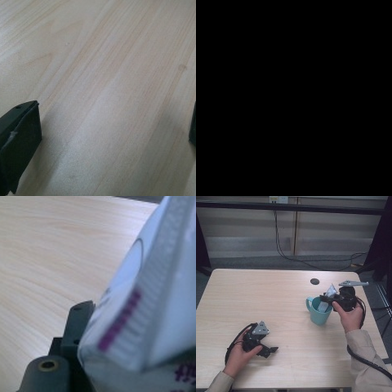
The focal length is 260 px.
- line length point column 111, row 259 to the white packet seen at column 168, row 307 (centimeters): 30
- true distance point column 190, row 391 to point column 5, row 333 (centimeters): 27
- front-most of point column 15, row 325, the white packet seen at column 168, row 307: white packet seen at column 168, row 307
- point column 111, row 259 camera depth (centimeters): 36
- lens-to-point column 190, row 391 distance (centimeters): 7
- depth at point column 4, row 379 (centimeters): 26
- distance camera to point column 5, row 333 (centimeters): 30
